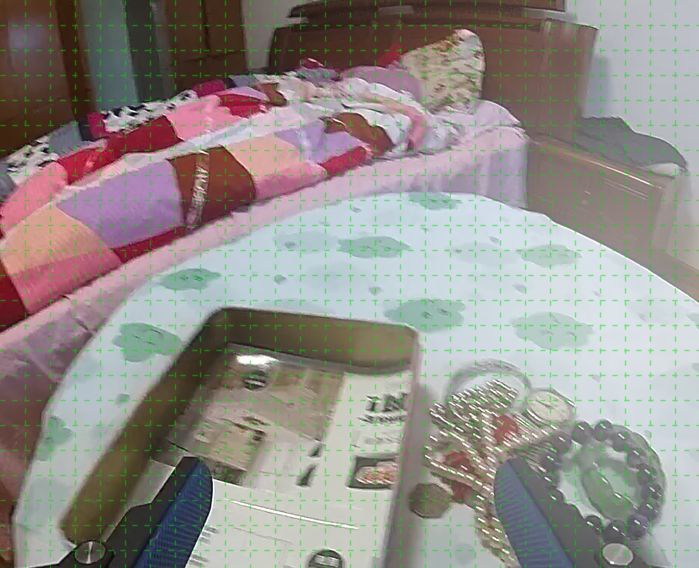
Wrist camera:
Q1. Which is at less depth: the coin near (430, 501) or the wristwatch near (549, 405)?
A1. the coin

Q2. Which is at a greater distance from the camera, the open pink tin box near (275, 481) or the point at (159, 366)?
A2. the point at (159, 366)

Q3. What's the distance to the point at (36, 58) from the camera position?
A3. 2.129 meters

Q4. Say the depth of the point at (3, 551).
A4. 0.598 meters

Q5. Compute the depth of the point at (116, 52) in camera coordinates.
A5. 3.091 meters

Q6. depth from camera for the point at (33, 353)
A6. 0.632 meters

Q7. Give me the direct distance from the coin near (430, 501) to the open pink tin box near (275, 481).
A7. 0.089 meters

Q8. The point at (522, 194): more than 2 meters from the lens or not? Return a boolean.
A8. false

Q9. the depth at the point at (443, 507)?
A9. 0.212 meters

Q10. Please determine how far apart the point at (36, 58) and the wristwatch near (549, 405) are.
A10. 3.380 meters

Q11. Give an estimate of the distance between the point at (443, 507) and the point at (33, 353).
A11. 0.751 meters

